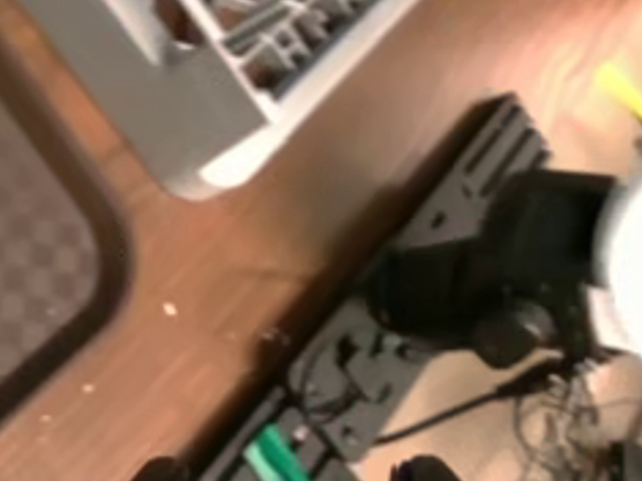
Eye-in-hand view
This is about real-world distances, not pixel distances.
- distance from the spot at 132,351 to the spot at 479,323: 17.1 centimeters.
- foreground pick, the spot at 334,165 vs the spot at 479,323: The spot at 479,323.
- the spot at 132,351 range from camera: 44.4 centimeters.
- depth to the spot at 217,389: 47.3 centimeters.
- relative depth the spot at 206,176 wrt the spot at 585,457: -158.1 centimeters.
